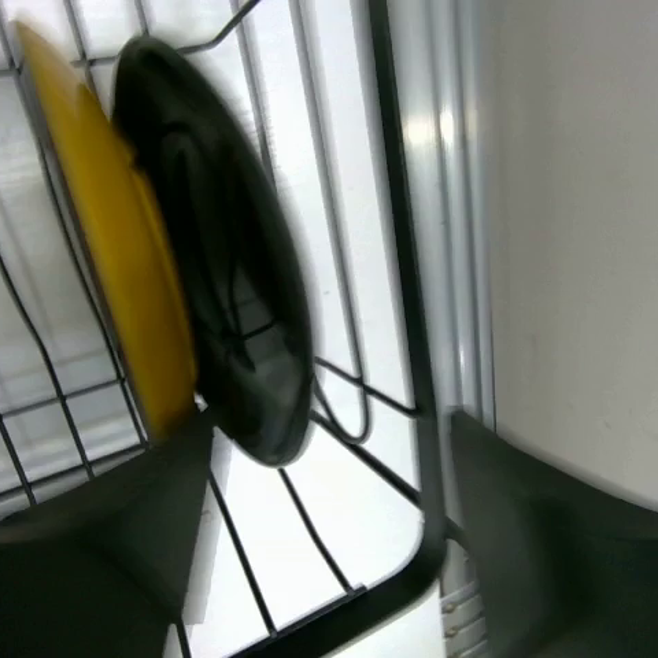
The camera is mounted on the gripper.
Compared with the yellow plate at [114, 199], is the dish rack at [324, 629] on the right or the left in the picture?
Right.
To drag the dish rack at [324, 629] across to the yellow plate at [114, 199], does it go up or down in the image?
Up.
